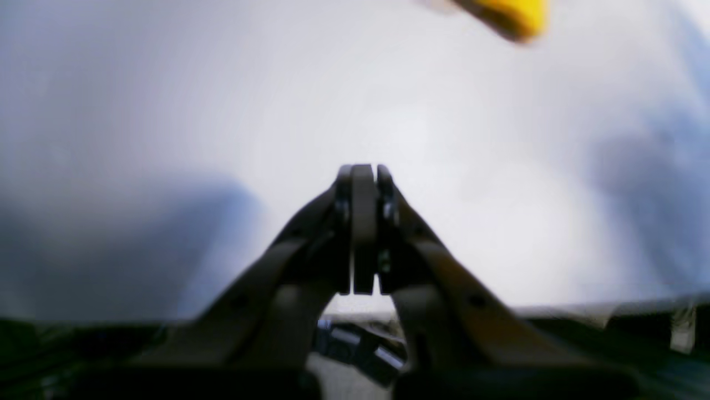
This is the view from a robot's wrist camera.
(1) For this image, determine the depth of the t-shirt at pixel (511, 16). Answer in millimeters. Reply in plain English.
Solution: 197 mm, roughly.
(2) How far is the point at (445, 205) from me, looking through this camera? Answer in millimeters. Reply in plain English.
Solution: The camera is 184 mm from the point at (445, 205).
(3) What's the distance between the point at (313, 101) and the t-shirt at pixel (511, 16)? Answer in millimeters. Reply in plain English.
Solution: Around 142 mm.
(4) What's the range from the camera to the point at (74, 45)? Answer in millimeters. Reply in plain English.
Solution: That's 193 mm.
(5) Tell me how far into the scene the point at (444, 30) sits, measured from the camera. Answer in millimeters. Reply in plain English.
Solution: About 195 mm from the camera.
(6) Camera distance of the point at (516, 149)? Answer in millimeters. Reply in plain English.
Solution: Estimated at 188 mm.
